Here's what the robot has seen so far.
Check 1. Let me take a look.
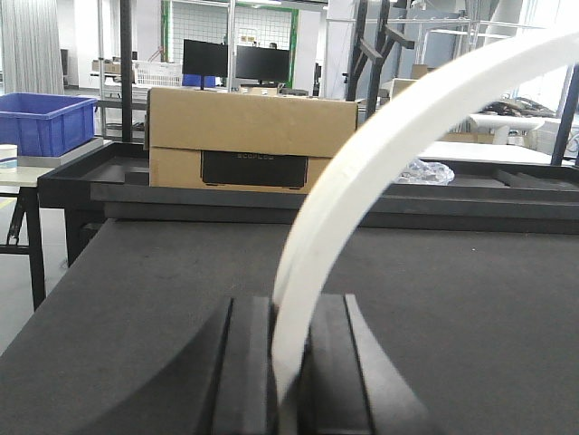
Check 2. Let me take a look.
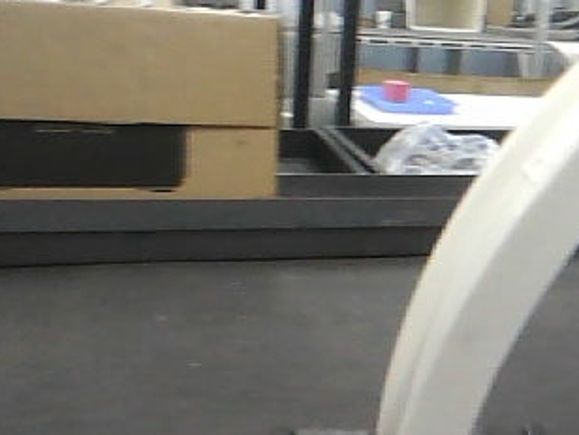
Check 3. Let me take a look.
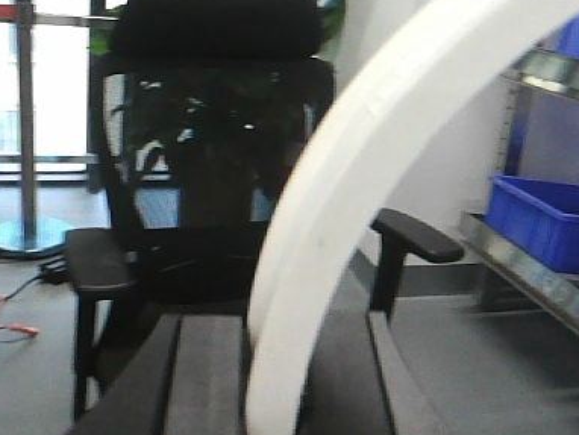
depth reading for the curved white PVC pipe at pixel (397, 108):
7.9 cm.
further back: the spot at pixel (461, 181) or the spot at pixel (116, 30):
The spot at pixel (461, 181).
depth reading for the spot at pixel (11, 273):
240.4 cm.
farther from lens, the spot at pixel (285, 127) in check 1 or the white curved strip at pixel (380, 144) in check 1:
The spot at pixel (285, 127) in check 1.
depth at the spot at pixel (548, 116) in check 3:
240.1 cm.
